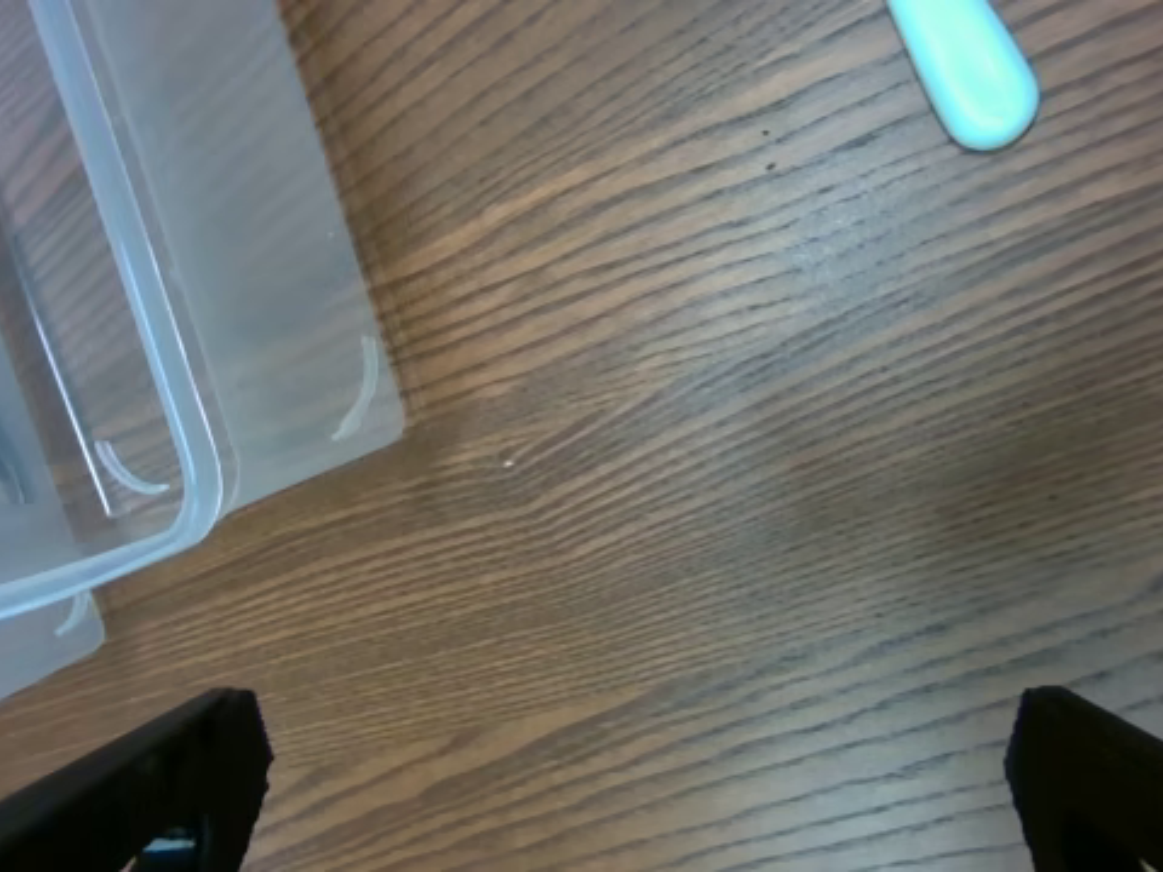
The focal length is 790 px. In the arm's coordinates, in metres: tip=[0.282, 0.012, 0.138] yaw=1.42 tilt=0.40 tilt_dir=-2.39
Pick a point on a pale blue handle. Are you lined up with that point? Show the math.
Pale blue handle: at (963, 61)
Going straight down, the gripper lands at: (787, 466)
Offset right in the picture ≈ 0.040 m
Offset up in the picture ≈ 0.107 m
Picture right, in the arm's axes = (cos(yaw), sin(yaw)) = (cos(1.42), sin(1.42)) = (0.150, 0.989)
Picture up, in the arm's axes = (-sin(yaw), cos(yaw)) = (-0.989, 0.150)
Move = offset right · picture right + offset up · picture up = 0.040 · (0.150, 0.989) + 0.107 · (-0.989, 0.150) = (-0.100, 0.056) m
Goal = tip + move = (0.282, 0.012) + (-0.100, 0.056) = (0.182, 0.068) m
Length of the move = √((-0.100)² + 0.056²) = 0.115 m
Lined up (within 0.02 m)? 0.115 ≥ 0.02, so no
